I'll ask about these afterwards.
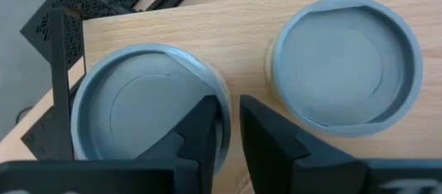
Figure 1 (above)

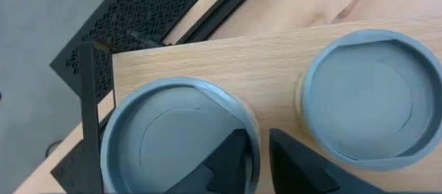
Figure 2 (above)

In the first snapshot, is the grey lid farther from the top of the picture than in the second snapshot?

no

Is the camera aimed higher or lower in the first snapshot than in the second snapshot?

lower

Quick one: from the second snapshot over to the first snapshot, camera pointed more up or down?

down

